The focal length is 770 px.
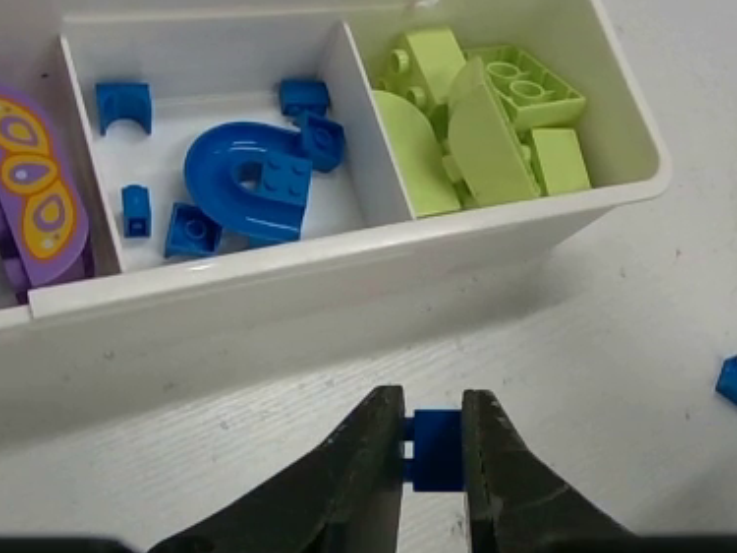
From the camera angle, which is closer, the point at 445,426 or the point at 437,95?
the point at 445,426

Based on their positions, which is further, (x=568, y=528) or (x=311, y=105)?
(x=311, y=105)

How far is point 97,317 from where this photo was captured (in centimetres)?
20.3

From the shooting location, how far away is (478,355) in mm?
278

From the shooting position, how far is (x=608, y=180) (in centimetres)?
27.6

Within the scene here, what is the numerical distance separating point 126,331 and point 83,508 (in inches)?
2.07

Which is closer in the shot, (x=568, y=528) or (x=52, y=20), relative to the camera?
(x=568, y=528)

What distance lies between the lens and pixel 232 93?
0.926 ft

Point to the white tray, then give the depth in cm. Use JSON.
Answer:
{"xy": [293, 262], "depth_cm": 20.3}

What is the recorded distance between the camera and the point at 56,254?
0.215 m

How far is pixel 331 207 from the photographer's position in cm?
27.9

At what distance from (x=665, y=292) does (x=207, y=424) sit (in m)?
0.191

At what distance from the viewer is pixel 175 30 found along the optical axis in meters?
0.247

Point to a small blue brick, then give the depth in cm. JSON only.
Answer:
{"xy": [437, 445], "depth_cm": 14.2}

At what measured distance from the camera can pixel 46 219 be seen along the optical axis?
21.8 centimetres

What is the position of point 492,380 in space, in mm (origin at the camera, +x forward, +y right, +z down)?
(276, 45, 38)

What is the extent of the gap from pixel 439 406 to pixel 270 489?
17.6 centimetres

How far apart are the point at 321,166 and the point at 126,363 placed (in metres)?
0.092

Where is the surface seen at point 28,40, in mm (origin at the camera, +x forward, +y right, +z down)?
(234, -95, -66)
